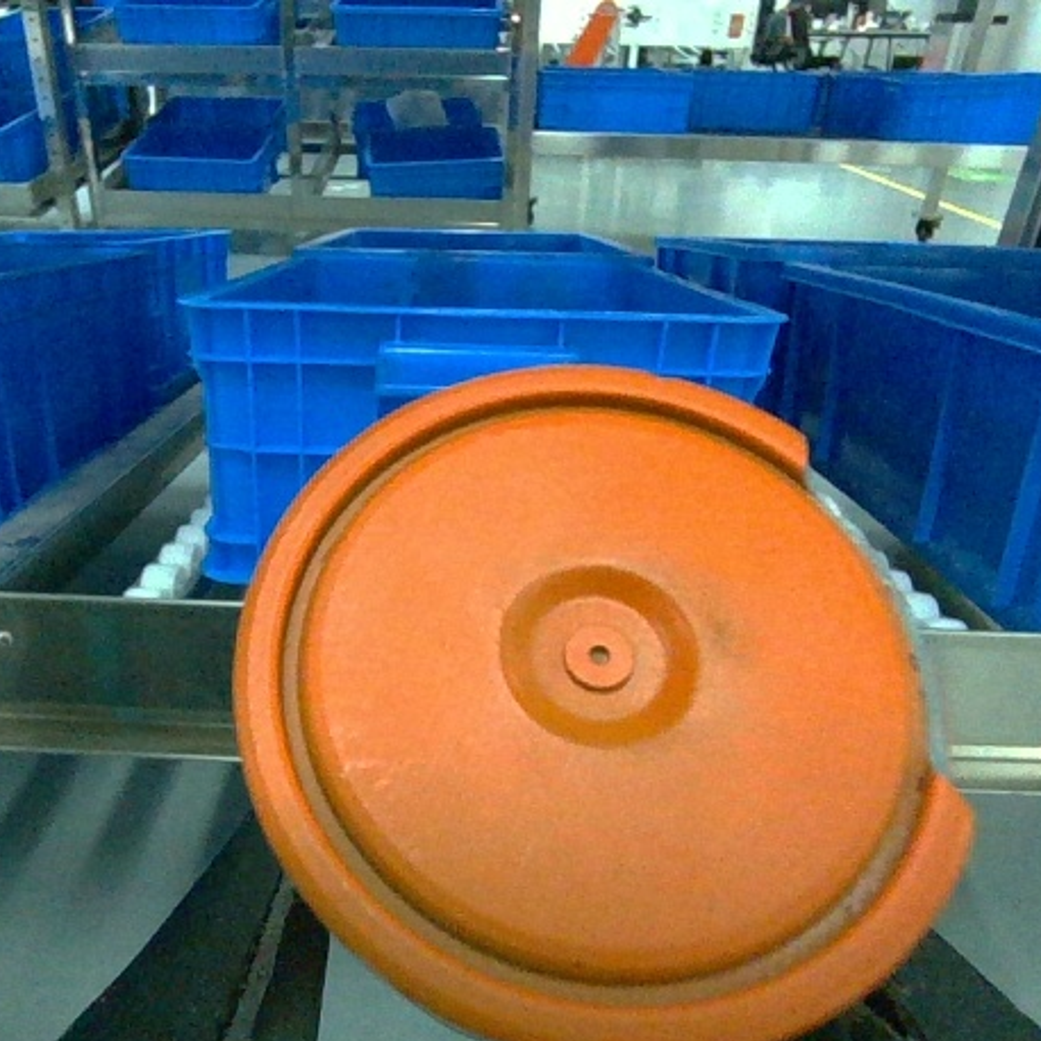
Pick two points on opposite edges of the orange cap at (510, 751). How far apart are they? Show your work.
True size: about 4.8 cm
Edge pixels: (269, 835), (898, 617)
Size in the image = sqrt((898 - 269)^2 + (835 - 617)^2) = 666 px
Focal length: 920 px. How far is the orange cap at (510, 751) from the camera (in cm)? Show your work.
Depth = focal length * true size / size in the image = 920 * 4.8 / 666 = 6.6 cm
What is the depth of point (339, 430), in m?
0.505
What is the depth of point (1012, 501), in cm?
53.9
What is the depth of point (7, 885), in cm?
83.3
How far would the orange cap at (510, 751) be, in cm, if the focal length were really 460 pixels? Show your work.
Depth = focal length * true size / size in the image = 460 * 4.8 / 666 = 3.3 cm
